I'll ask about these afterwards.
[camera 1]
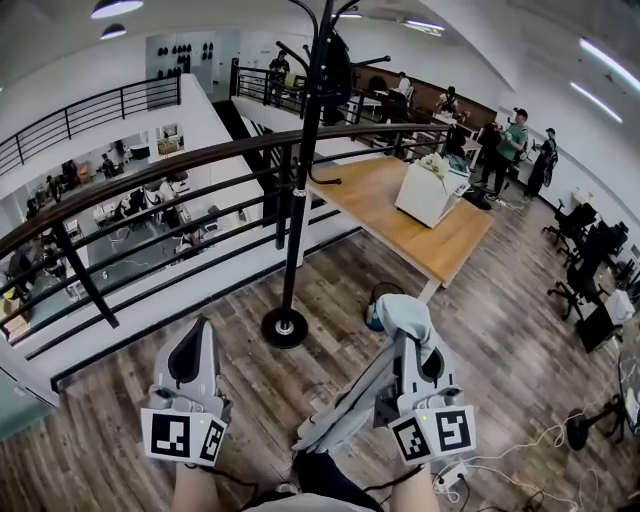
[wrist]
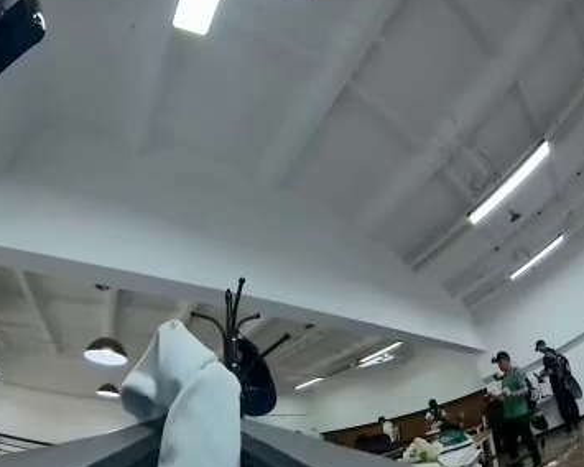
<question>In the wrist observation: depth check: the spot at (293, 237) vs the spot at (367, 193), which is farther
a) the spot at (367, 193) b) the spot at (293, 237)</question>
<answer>a</answer>
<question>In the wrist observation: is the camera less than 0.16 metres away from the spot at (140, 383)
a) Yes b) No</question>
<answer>a</answer>
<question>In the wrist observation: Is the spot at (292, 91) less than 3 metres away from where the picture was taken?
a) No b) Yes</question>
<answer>b</answer>
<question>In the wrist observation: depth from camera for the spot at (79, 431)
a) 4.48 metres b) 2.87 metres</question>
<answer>b</answer>
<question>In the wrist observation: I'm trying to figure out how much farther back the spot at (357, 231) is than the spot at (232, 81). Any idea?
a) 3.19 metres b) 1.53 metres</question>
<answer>b</answer>
